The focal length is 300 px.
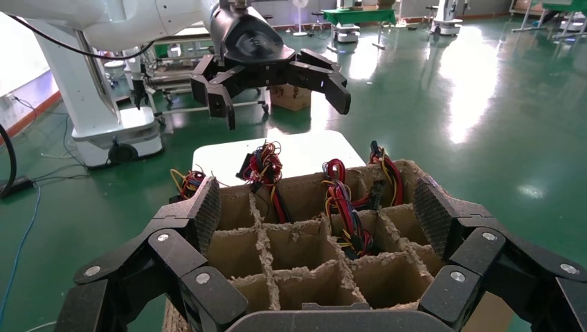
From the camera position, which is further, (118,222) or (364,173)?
(118,222)

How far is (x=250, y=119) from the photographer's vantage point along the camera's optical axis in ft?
10.140

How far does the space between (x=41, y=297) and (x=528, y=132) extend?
150.64 inches

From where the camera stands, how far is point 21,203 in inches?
82.37

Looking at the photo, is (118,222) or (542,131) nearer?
(118,222)

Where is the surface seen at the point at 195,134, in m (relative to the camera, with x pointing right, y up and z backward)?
(-0.962, 0.333, -2.888)

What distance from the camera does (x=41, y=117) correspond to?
3353 millimetres

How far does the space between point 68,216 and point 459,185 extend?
2.695m

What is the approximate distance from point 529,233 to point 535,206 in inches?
11.97

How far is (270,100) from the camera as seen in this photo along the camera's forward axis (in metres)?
3.317

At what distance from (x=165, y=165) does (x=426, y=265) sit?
2.401 meters

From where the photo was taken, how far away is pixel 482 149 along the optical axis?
2.582m

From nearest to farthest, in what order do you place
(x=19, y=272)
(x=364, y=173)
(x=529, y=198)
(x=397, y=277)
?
(x=397, y=277), (x=364, y=173), (x=19, y=272), (x=529, y=198)

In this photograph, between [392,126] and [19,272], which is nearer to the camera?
[19,272]

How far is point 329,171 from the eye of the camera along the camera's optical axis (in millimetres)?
512

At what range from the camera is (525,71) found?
14.060 feet

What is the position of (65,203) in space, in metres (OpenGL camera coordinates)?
(-1.605, -0.235, -2.080)

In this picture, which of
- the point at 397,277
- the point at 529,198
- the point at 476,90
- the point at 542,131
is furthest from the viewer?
the point at 476,90

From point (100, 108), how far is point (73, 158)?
0.675 metres

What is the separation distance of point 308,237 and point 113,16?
0.490 m

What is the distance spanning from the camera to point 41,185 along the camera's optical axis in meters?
2.277

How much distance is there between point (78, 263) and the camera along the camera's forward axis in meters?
1.648

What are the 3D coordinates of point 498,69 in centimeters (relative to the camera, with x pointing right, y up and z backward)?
(296.5, 146.7, -439.1)
